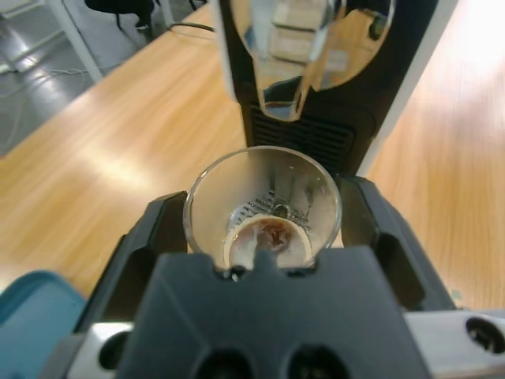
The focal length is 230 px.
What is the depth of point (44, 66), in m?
1.85
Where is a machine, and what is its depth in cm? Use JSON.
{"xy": [323, 75], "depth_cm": 10.6}
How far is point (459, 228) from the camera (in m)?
0.22
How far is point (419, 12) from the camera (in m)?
0.08
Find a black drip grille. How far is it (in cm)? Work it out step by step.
Pixel: (325, 141)
Edges: (253, 129), (346, 152)
Apparent size = √((346 - 253)² + (152 - 129)²) = 96 px
Physical size ≈ 6.5 cm
Depth = focal length · physical size / apparent size = 230 · 6.5 / 96 = 15.6 cm
